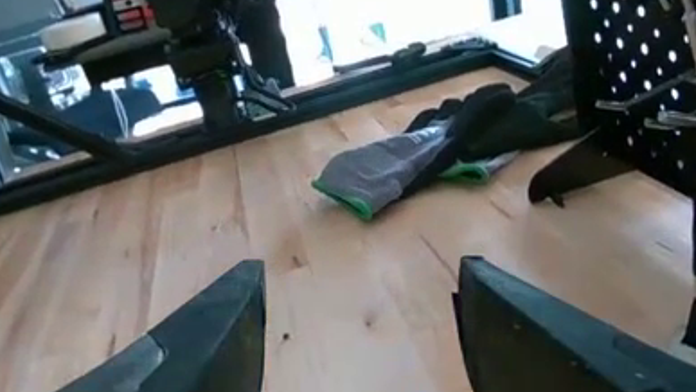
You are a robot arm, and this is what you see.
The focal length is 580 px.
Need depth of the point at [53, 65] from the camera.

39.2in

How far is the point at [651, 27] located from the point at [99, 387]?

15.3in

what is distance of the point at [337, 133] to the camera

27.5in

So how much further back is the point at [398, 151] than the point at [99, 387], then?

18.8in

